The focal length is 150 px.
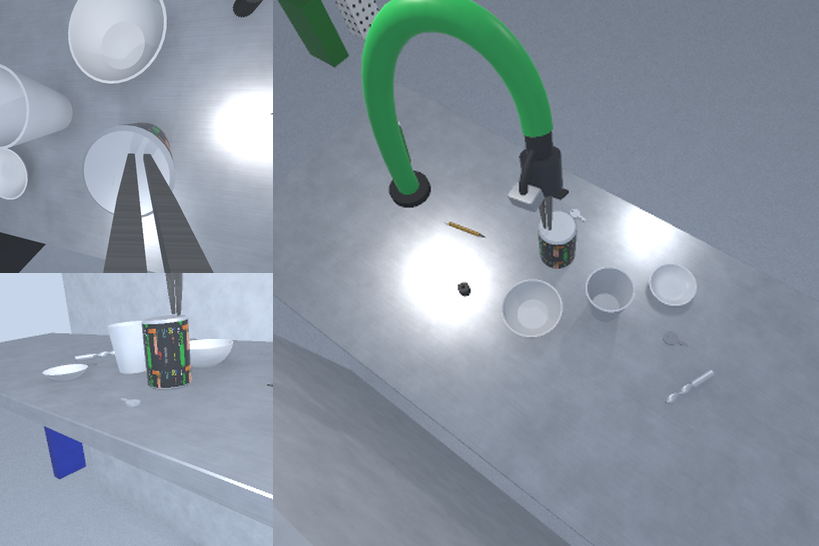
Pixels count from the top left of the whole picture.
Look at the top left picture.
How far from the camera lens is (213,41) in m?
0.194

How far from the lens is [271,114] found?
19.3cm

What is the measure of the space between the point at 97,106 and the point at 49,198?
0.598 feet

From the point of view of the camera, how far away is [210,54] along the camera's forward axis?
0.643 feet

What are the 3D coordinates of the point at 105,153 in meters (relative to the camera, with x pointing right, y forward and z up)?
(-0.024, 0.115, -0.013)

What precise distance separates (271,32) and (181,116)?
13.2 cm

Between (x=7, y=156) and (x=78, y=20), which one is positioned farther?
(x=7, y=156)

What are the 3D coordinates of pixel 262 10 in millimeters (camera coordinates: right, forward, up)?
(141, 183, 142)

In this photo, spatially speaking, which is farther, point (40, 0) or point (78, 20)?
point (40, 0)

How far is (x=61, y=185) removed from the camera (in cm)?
25.3

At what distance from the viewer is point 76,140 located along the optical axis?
0.784 ft

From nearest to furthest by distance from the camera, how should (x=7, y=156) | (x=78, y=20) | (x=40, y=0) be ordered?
(x=78, y=20), (x=40, y=0), (x=7, y=156)

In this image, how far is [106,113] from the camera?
226 millimetres

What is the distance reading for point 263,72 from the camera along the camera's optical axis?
189 mm

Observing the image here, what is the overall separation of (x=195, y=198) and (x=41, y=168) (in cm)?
24.9

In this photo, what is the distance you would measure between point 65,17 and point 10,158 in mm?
249

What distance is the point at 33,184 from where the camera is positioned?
0.861 feet
